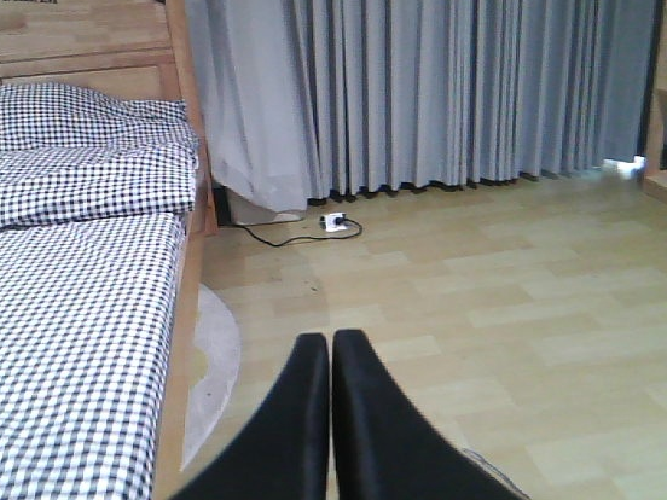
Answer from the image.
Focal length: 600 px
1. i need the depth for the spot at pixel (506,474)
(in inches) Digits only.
52.1
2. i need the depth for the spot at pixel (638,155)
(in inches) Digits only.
118.7
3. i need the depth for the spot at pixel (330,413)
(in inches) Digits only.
4.0
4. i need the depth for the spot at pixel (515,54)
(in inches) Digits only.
106.1
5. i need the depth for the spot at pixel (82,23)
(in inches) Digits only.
85.6
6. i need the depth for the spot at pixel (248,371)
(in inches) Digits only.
66.7
